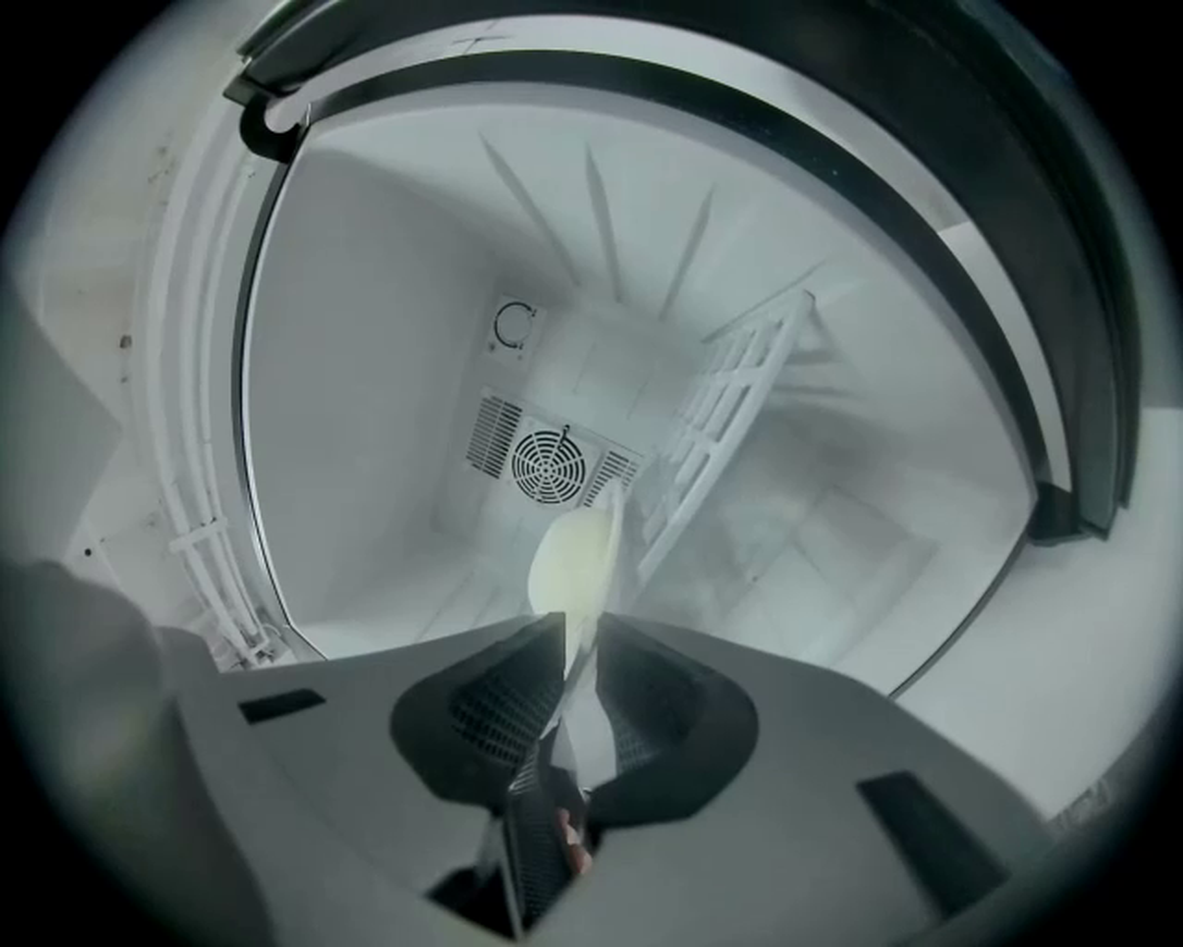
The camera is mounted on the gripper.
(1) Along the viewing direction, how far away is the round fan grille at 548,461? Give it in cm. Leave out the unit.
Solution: 28.6
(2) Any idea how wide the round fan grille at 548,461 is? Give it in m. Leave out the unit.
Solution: 0.079
